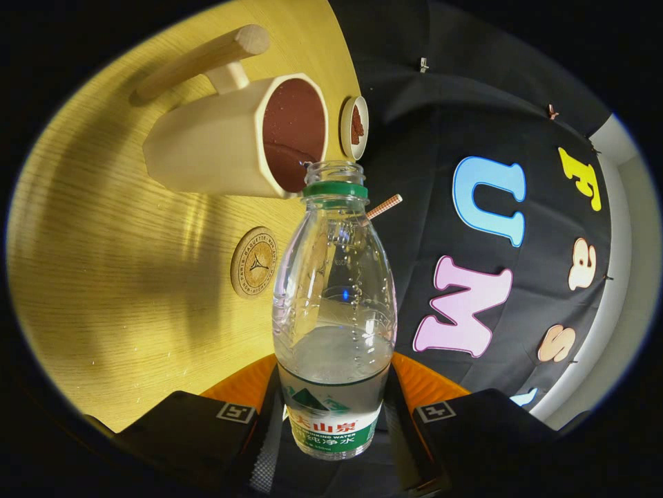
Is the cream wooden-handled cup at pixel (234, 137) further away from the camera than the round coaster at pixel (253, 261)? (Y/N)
N
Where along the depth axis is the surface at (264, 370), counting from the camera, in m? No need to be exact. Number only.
0.11
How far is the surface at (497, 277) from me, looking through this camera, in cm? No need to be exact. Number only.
60
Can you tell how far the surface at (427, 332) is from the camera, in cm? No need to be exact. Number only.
66
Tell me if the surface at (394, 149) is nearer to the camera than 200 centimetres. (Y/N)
Y
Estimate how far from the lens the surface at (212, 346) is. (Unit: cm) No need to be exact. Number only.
21
